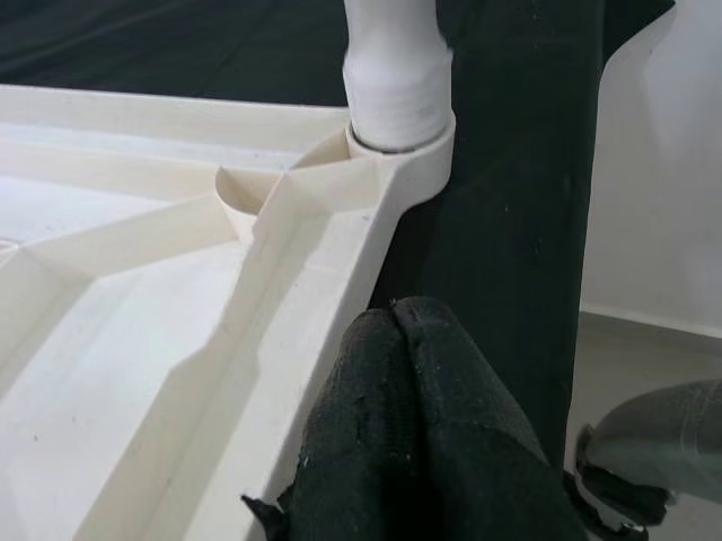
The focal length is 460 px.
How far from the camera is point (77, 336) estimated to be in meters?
0.24

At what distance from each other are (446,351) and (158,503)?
15.5 cm

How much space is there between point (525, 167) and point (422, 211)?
0.227 ft

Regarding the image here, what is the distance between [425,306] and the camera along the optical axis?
8.8 cm

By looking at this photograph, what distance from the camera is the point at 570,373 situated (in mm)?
201

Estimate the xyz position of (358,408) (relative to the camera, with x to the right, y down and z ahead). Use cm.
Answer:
(-0.1, 1.9, 6.3)

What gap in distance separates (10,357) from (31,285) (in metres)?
0.04

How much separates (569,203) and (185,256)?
0.703 ft

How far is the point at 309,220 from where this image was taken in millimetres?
246

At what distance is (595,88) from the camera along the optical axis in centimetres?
30.6

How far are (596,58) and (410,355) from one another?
0.34 m

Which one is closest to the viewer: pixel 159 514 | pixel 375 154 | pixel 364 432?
pixel 364 432

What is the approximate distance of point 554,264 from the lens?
0.756 feet

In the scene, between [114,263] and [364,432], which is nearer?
[364,432]

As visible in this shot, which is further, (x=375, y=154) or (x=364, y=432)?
(x=375, y=154)

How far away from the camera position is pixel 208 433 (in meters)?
0.19

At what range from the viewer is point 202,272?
0.818ft

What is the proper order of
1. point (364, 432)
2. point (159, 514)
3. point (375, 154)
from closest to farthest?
point (364, 432), point (159, 514), point (375, 154)

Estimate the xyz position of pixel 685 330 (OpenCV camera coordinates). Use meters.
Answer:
(0.596, 0.114, 0.851)

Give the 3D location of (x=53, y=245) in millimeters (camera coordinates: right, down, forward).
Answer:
(-168, -13, 246)

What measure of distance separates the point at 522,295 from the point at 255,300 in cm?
12.8

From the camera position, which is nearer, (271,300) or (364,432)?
(364,432)

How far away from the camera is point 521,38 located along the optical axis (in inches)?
14.21
